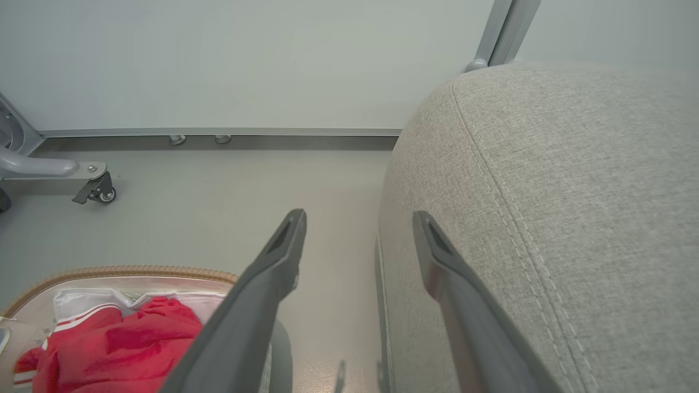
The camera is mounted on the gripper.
What depth would a depth sensor at the camera report for the surface at (399, 21)? I'd say 18 inches.
Looking at this photo, what's the depth of the surface at (442, 261)? Roughly 3 inches from the viewpoint.
The surface at (569, 256) or the surface at (191, 116): which one is nearer the camera? The surface at (569, 256), I think.
I want to know how far the surface at (403, 222) is from the camera. Roughly 10 inches from the viewpoint.
Compute the depth of the surface at (365, 46) in camera coordinates. 19 inches.
